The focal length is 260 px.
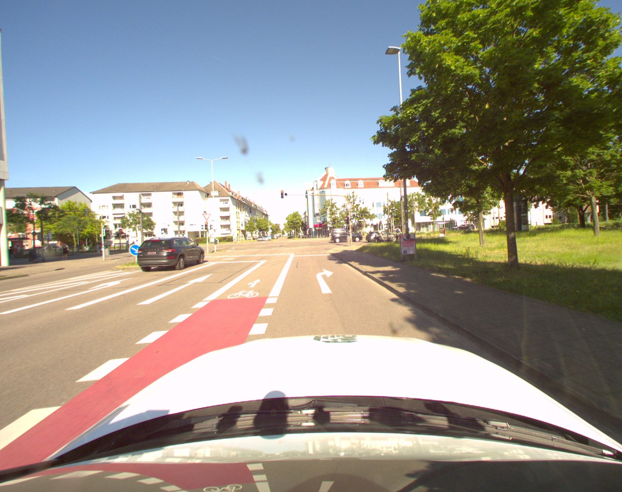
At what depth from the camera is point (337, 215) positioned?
249 ft

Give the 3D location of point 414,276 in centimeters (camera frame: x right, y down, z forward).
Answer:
(311, 90, 765)

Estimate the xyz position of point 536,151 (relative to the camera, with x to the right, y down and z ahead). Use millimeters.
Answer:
(5775, -2360, 6186)

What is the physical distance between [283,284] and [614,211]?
90.1 metres

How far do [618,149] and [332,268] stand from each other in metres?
20.6

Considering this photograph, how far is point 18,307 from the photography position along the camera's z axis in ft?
23.9

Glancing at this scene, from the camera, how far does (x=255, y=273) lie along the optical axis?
1124 centimetres

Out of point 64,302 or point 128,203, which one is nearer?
point 64,302

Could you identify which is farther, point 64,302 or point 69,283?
point 69,283

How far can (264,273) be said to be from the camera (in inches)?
433

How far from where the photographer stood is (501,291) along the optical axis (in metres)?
5.31

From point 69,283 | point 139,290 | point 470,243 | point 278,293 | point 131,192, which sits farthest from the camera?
point 131,192

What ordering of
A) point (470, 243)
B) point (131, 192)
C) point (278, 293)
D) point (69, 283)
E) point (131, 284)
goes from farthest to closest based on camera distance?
point (131, 192) > point (470, 243) > point (69, 283) > point (131, 284) > point (278, 293)

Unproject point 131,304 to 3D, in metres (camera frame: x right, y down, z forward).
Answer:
(-4.34, 1.39, 6.92)

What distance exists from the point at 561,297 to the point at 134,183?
313ft

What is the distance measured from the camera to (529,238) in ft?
54.8

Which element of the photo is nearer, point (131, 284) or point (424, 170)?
point (424, 170)

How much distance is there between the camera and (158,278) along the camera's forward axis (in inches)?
439

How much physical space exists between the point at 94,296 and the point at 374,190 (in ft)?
247

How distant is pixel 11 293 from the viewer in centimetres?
938

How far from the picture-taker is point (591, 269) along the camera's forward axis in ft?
22.4

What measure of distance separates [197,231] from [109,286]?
256 ft

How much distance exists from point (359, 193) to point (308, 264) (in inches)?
2622
